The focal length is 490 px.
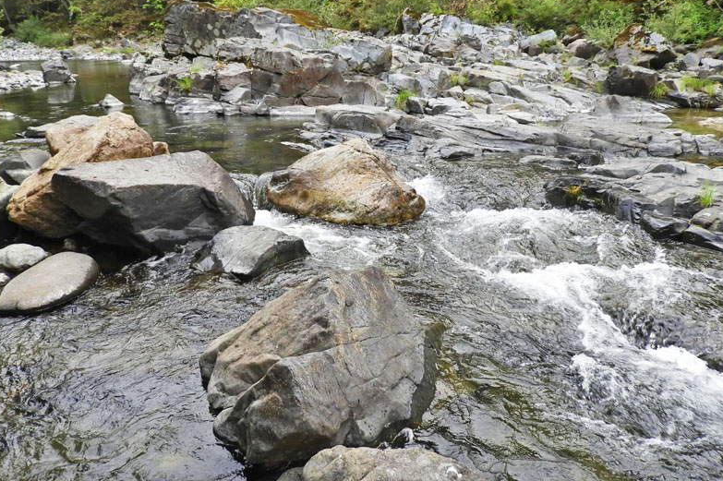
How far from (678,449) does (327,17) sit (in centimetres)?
3099

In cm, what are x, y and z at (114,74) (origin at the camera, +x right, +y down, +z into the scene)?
(-1387, -932, 2656)

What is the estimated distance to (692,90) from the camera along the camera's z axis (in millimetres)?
15486

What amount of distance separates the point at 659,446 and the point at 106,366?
4.16m

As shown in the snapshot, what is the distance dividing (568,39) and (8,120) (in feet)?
76.1

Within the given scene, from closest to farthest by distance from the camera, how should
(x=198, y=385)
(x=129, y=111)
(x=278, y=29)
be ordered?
1. (x=198, y=385)
2. (x=129, y=111)
3. (x=278, y=29)

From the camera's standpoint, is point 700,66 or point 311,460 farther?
point 700,66

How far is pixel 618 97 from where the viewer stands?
13785 millimetres

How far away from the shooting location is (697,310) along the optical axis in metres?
4.80

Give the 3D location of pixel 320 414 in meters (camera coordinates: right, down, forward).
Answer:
(-0.24, 1.03, 2.92)

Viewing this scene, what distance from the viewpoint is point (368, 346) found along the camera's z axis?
3.47 meters

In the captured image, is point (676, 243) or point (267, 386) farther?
point (676, 243)

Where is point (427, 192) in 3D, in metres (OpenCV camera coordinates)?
(1.16, -0.85, 8.51)

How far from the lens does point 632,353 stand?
14.1 ft

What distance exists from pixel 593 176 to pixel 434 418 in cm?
668

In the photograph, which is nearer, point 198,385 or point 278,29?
point 198,385

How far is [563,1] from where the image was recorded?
25.4 m

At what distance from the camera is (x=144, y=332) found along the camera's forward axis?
4496 millimetres

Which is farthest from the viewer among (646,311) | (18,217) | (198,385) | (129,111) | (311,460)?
(129,111)

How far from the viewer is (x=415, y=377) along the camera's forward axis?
359 cm

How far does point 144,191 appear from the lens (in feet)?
18.8

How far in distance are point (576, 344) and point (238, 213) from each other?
4.42m

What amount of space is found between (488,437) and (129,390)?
2701mm
